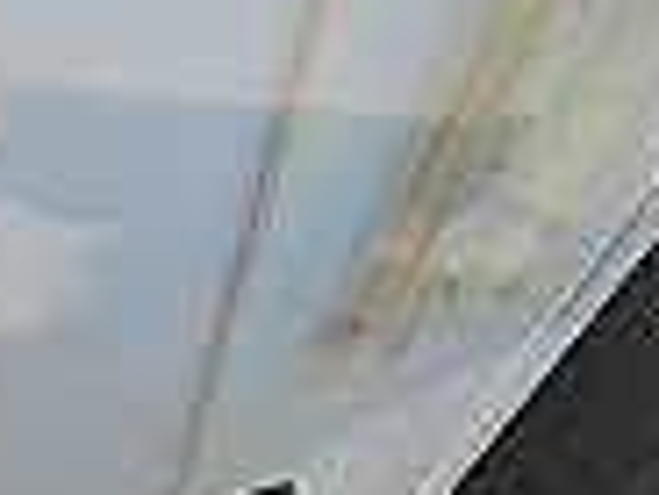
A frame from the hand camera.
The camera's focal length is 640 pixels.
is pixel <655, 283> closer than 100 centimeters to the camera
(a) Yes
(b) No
b
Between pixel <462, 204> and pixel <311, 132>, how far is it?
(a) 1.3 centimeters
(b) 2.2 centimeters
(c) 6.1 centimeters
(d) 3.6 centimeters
c
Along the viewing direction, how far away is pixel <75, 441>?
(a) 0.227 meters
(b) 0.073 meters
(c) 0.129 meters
a
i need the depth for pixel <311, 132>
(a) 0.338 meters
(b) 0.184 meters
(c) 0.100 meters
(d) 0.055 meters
b
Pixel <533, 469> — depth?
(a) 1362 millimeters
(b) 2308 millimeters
a
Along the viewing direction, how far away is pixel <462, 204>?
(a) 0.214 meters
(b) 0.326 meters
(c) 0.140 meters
a
